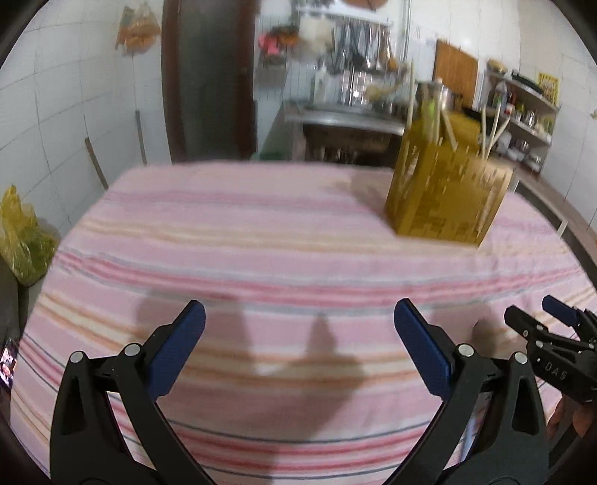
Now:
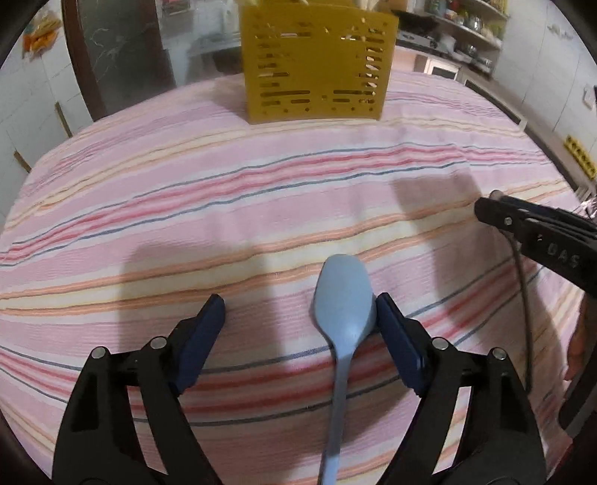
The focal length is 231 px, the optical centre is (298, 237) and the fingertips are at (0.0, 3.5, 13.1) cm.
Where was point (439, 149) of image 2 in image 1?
[516, 276]
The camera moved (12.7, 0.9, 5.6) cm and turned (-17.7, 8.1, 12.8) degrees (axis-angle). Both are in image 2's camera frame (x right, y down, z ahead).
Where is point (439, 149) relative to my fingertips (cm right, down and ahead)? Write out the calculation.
Match in image 1: (516, 276)
Lens distortion: too large to triangulate
Depth by eye ≈ 19.8 cm
Right of the camera ≈ 14.9 cm
Down from the camera ≈ -9.3 cm
From the fingertips = (right, down, depth) - fingertips = (14.9, -9.3, 19.8) - (0.0, 3.5, 13.1) = (14.9, -12.8, 6.7) cm
Would the fingertips close on that exact spot? no
